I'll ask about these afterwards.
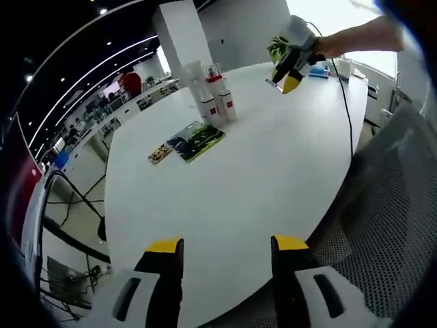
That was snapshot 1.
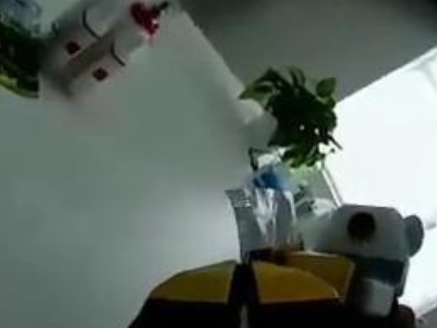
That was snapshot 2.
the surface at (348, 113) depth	252.1 cm
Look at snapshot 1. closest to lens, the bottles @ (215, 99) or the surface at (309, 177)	the surface at (309, 177)
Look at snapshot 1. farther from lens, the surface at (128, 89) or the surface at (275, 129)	the surface at (128, 89)
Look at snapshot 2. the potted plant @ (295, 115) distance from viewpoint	119.1 cm
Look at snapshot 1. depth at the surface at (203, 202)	21.5 cm
